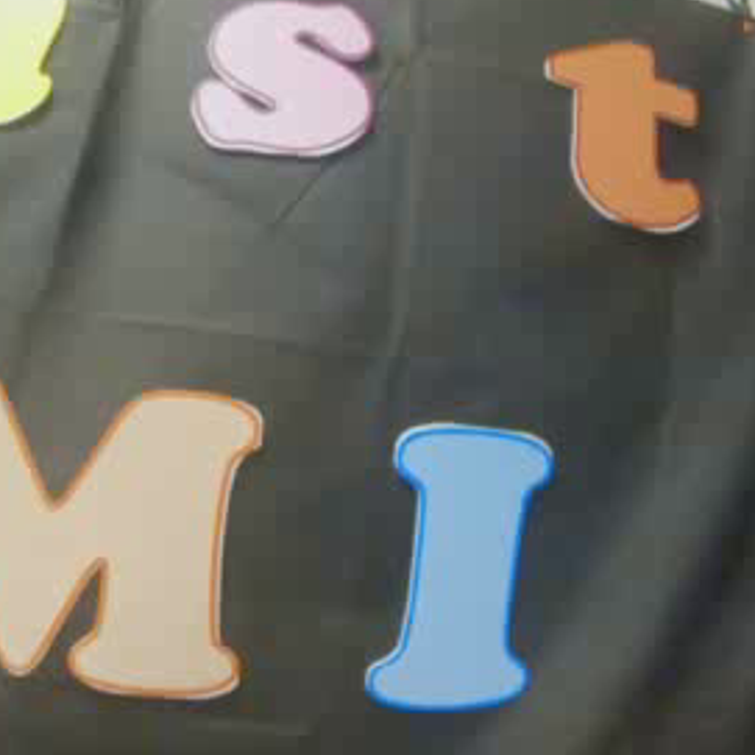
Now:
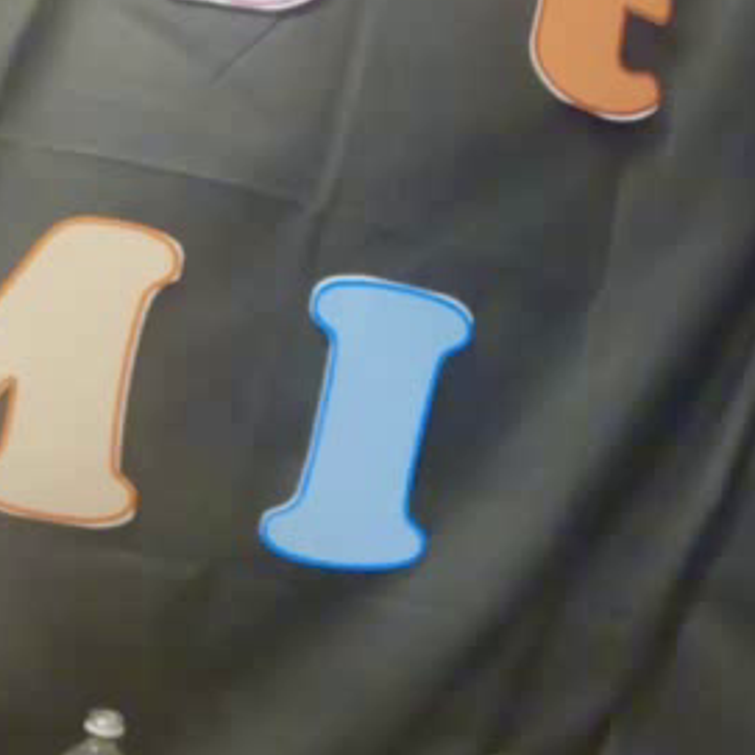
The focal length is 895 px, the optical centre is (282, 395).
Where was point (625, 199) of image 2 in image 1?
[680, 310]
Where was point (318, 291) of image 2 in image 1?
[401, 443]
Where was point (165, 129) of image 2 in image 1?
[227, 290]
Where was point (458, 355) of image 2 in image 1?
[542, 490]
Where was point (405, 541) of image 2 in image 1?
[509, 676]
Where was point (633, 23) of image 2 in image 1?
[665, 130]
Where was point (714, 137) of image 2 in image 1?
[754, 234]
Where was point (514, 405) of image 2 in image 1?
[599, 529]
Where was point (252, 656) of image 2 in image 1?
out of view
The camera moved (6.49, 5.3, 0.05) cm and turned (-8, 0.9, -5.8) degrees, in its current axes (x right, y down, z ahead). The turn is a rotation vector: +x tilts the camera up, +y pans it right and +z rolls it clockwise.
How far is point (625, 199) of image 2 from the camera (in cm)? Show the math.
Match in image 1: (680, 310)
Lens distortion: too large to triangulate
Depth ≈ 90.2 cm
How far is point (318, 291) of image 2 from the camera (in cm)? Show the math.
Match in image 1: (401, 443)
Lens distortion: too large to triangulate
Depth ≈ 84.6 cm
